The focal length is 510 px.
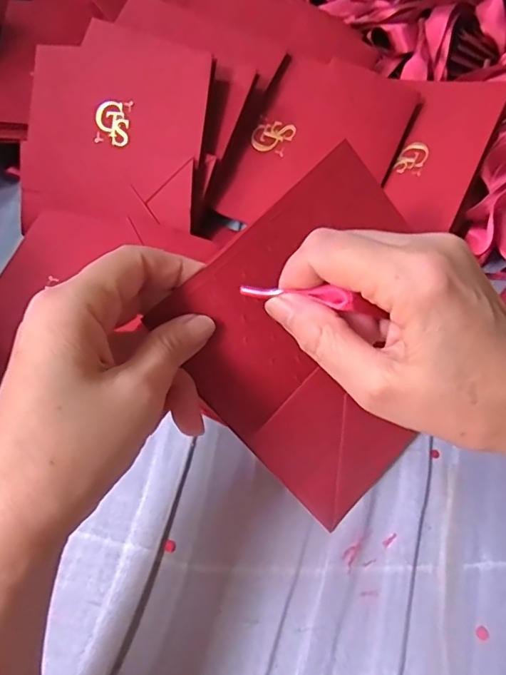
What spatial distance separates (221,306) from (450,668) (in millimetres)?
185

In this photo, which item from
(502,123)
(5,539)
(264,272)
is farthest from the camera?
(502,123)

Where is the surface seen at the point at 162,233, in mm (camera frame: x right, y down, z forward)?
(-62, -72, 352)

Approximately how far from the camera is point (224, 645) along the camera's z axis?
0.228 m

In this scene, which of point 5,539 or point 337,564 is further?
point 337,564

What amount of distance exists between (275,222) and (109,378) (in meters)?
0.108

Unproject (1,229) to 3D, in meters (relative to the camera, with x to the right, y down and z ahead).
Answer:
(-0.197, -0.085, 0.399)

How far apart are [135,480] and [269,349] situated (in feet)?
0.358

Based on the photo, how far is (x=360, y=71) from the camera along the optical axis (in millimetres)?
375

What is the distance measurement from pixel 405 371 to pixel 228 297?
0.273 feet

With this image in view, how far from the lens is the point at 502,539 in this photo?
24.9 cm

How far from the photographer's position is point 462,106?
367mm

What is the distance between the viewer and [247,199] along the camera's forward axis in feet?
1.230

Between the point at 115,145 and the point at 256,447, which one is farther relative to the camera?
the point at 115,145

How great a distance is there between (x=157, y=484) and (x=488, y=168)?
30.0 centimetres

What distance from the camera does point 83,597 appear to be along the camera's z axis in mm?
241

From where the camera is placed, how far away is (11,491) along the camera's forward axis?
0.154 meters

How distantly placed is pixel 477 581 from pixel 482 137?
10.95 inches

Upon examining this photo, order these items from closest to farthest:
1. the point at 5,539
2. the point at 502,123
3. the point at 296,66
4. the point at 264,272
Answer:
the point at 5,539 → the point at 264,272 → the point at 502,123 → the point at 296,66

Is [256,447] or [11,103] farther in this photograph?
[11,103]

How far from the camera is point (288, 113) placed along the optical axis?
15.04 inches

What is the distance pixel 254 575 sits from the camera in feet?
0.805

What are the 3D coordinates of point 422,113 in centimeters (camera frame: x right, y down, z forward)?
(12.5, -16.5, 37.6)
